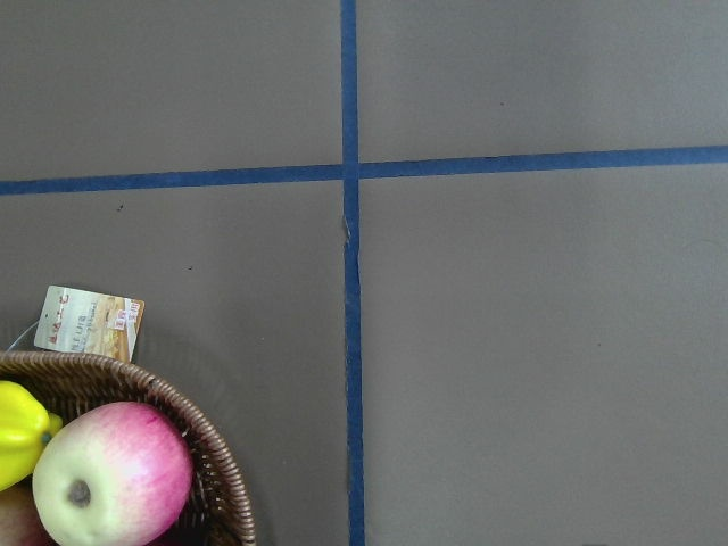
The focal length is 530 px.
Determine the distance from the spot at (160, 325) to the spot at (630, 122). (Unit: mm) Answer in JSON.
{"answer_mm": 326}
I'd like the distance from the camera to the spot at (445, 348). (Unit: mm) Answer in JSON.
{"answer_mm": 331}
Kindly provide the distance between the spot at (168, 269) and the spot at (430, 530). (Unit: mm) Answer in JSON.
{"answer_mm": 240}
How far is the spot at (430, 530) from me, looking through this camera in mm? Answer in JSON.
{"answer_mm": 330}
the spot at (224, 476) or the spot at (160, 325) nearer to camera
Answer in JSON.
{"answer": "spot at (224, 476)"}
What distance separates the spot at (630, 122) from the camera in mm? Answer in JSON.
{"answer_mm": 319}
